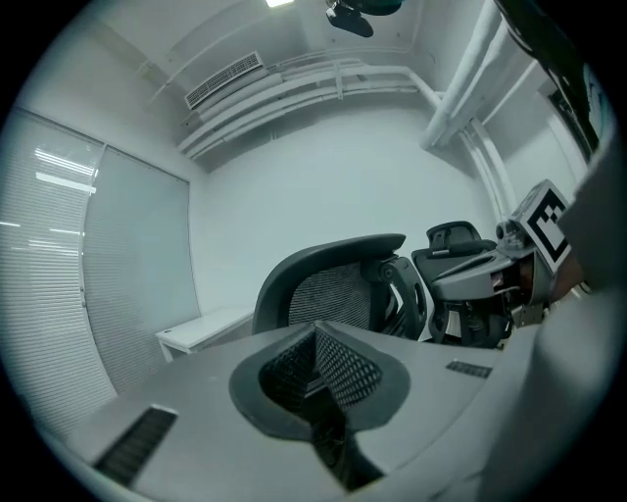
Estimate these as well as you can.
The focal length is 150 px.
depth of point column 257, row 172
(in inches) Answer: 59 inches or so.
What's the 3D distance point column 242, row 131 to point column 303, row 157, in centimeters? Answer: 80 centimeters or so.
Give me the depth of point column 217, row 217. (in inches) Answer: I'd say 62 inches.
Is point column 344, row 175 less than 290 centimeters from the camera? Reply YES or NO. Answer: YES
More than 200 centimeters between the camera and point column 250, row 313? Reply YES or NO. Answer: NO
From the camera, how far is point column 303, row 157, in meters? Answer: Approximately 1.39 meters.
